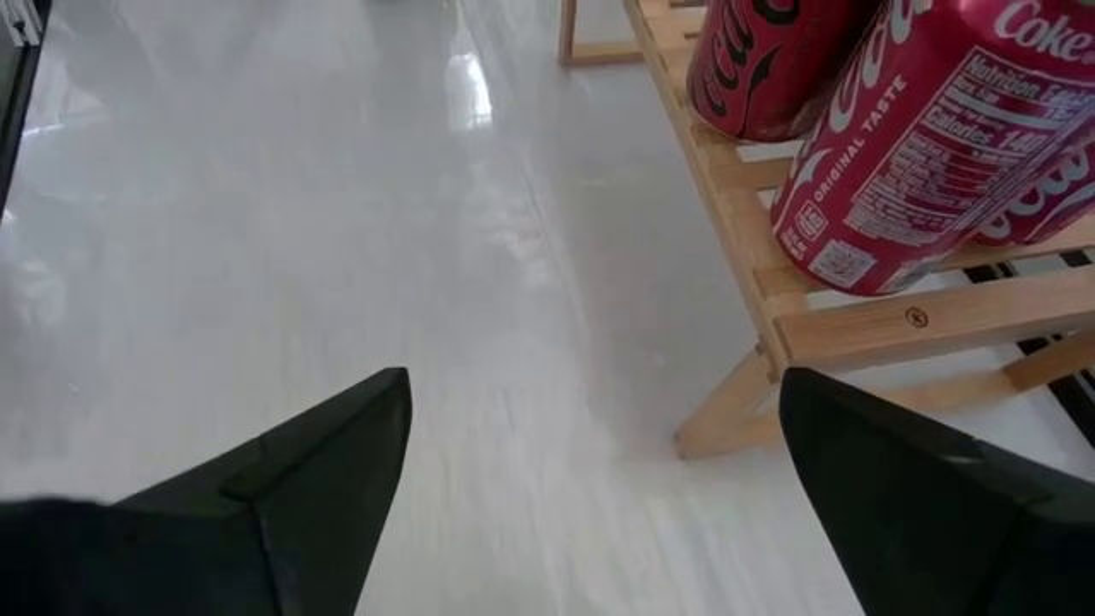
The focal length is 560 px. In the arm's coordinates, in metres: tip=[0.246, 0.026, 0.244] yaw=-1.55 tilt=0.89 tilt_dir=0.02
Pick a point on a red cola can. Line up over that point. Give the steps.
Red cola can: at (955, 113)
Where the gripper would land: (564, 557)
Offset right in the image ≈ 0.096 m
Offset up in the image ≈ 0.077 m
Image right, in the arm's axes = (cos(yaw), sin(yaw)) = (cos(-1.55), sin(-1.55)) = (0.021, -1.000)
Image up, in the arm's axes = (-sin(yaw), cos(yaw)) = (1.000, 0.021)
Move = offset right * image right + offset up * image up = 0.096 * (0.021, -1.000) + 0.077 * (1.000, 0.021) = (0.079, -0.094) m
New position = tip + move = (0.246, 0.026) + (0.079, -0.094) = (0.325, -0.068) m
Distance to move = sqrt(0.079^2 + (-0.094)^2) = 0.123 m
Lined up already (within 0.02 m)? 0.123 >= 0.02, so no
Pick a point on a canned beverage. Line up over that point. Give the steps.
Canned beverage: at (1054, 204)
Where the gripper would land: (564, 557)
Offset right in the image ≈ 0.175 m
Offset up in the image ≈ 0.096 m
Image right, in the arm's axes = (cos(yaw), sin(yaw)) = (cos(-1.55), sin(-1.55)) = (0.021, -1.000)
Image up, in the arm's axes = (-sin(yaw), cos(yaw)) = (1.000, 0.021)
Move = offset right * image right + offset up * image up = 0.175 * (0.021, -1.000) + 0.096 * (1.000, 0.021) = (0.100, -0.173) m
New position = tip + move = (0.246, 0.026) + (0.100, -0.173) = (0.346, -0.147) m
Distance to move = sqrt(0.100^2 + (-0.173)^2) = 0.200 m
Lined up already (within 0.02 m)? 0.200 >= 0.02, so no
